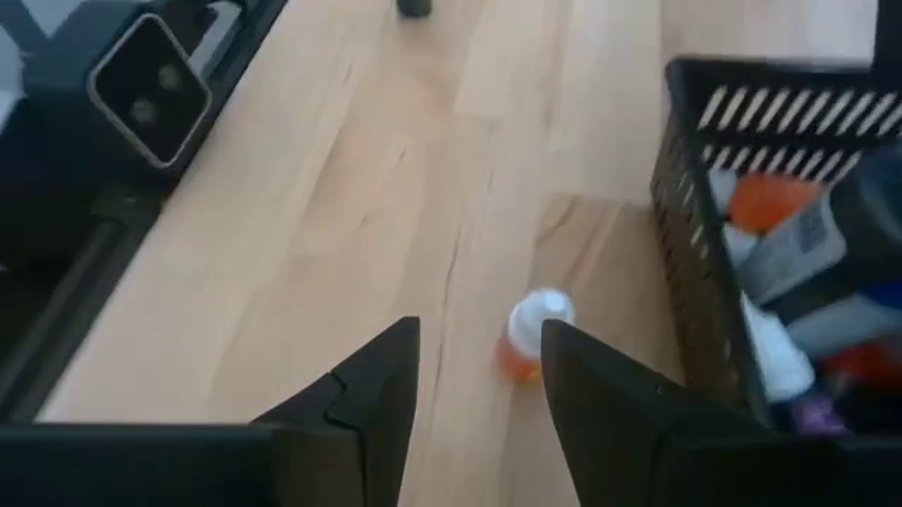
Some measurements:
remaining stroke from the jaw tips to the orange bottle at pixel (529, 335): 11 mm
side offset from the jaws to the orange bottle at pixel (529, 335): right 11 mm
